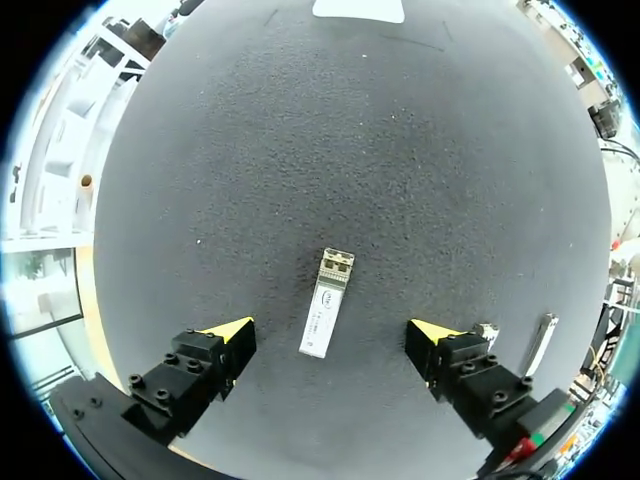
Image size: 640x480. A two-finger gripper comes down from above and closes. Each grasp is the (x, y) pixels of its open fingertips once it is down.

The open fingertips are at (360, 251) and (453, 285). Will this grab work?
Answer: No

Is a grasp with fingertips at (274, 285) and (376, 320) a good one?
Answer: Yes

